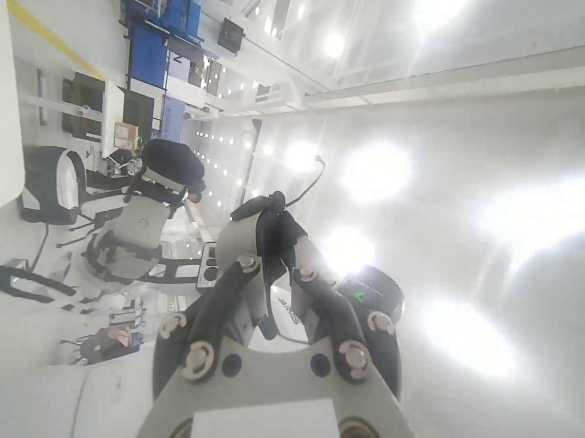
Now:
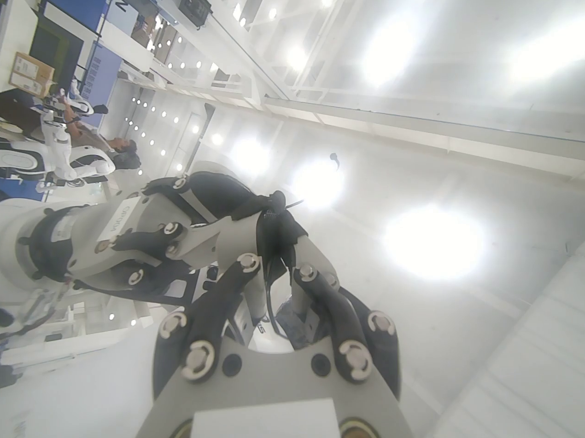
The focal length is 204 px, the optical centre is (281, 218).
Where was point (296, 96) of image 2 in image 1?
[338, 85]
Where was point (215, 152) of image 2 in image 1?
[268, 162]
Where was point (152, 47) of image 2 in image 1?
[204, 85]
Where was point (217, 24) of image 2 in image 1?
[251, 44]
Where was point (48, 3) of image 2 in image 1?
[131, 79]
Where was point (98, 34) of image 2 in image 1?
[165, 89]
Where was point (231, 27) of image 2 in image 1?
[264, 42]
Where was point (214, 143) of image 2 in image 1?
[266, 153]
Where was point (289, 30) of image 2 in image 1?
[319, 21]
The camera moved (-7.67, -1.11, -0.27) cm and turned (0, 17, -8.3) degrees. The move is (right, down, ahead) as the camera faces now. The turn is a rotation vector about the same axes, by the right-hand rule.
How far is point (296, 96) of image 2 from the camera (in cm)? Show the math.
Same point in image 1: (338, 85)
Lens distortion: small
With the camera's turn undone = (338, 85) rotated by (0, -17, 8.3) degrees = (294, 96)
Parallax in x = 294 - 296 = -2 px, too small to triangulate
Depth ≈ 487.7 cm
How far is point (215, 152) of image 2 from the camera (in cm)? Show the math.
Same point in image 1: (268, 162)
Lens distortion: small
With the camera's turn undone = (268, 162) rotated by (0, -17, 8.3) degrees = (213, 153)
Parallax in x = 213 - 215 = -2 px, too small to triangulate
Depth ≈ 607.9 cm
